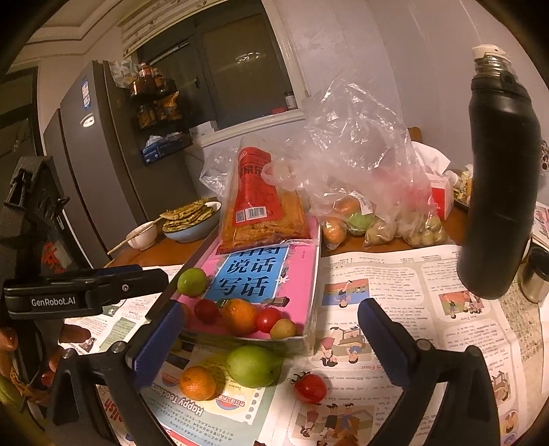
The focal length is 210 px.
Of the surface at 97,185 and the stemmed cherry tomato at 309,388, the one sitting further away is the surface at 97,185.
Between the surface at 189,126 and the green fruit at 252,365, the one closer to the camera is the green fruit at 252,365.
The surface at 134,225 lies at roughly 909 millimetres from the camera.
